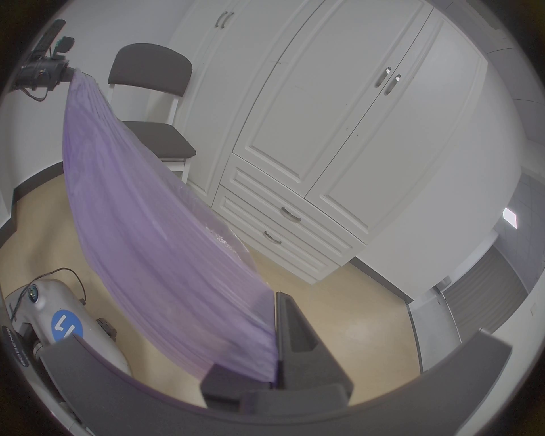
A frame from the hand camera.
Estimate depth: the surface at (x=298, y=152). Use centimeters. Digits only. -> 56.2
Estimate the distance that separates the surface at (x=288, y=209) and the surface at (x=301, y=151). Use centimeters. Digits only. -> 26.4
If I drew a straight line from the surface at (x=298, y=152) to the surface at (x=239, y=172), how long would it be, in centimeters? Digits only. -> 28.7
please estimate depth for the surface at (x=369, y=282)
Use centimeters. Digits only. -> 129.9
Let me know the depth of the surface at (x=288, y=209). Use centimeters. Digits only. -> 68.5
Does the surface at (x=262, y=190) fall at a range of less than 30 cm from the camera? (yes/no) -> no
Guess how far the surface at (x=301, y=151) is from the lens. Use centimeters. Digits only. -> 55.8
